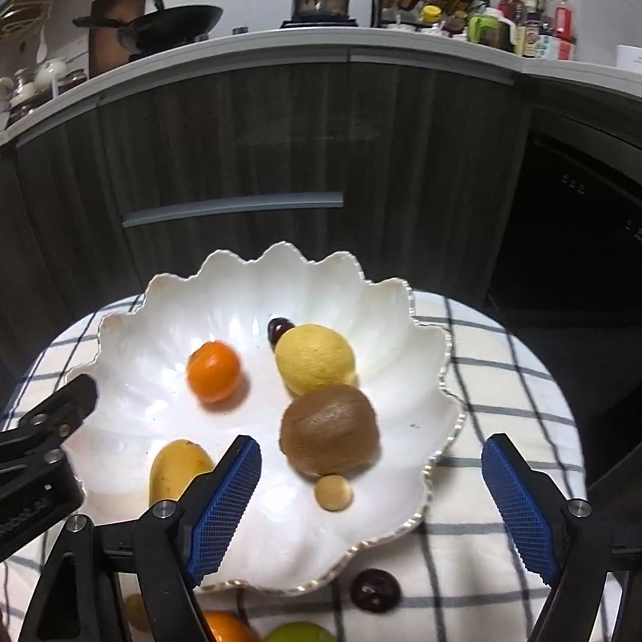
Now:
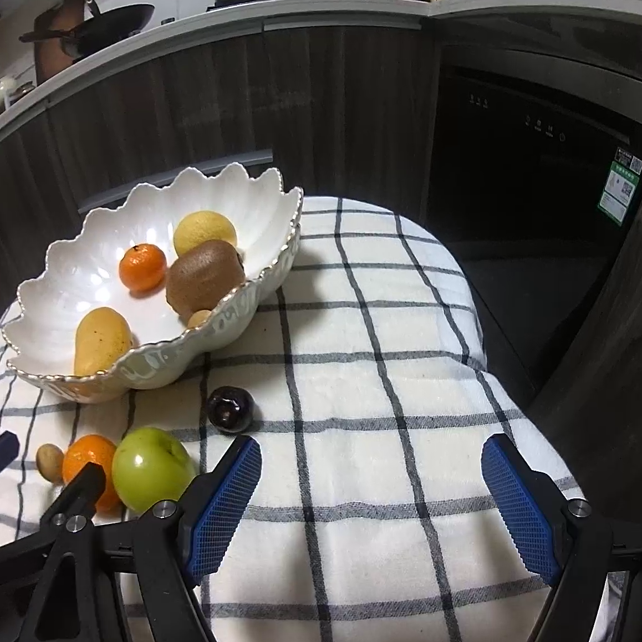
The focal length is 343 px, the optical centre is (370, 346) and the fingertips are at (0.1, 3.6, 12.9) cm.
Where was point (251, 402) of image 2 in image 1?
[398, 587]
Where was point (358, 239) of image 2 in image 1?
[476, 368]
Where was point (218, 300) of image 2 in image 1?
[355, 467]
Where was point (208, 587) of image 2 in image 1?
out of view
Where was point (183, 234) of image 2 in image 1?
[295, 360]
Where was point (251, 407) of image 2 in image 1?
[399, 592]
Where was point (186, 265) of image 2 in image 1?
[316, 420]
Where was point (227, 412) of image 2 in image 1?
[376, 599]
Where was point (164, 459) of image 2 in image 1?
out of view
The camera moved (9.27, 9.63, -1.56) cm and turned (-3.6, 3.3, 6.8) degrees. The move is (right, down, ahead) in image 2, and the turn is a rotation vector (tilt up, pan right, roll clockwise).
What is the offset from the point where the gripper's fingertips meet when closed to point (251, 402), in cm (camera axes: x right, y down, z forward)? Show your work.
In image 1: (398, 587)
Lens distortion: too large to triangulate
Estimated depth ≈ 18.6 cm
Right of the camera ≈ -6.8 cm
Down from the camera ≈ 3.2 cm
Offset = (right, down, depth) - fingertips = (-6.8, 3.2, 18.6) - (0.1, 3.6, 12.9) = (-6.9, -0.4, 5.7) cm
Between the fingers? no
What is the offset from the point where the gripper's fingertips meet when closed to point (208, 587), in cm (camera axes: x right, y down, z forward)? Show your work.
In image 1: out of view, so can't triangulate
Estimated depth ≈ 12.8 cm
Right of the camera ≈ -8.3 cm
Down from the camera ≈ 12.3 cm
Offset = (right, down, depth) - fingertips = (-8.3, 12.3, 12.8) - (0.1, 3.6, 12.9) = (-8.4, 8.7, -0.1) cm
Between the fingers? no
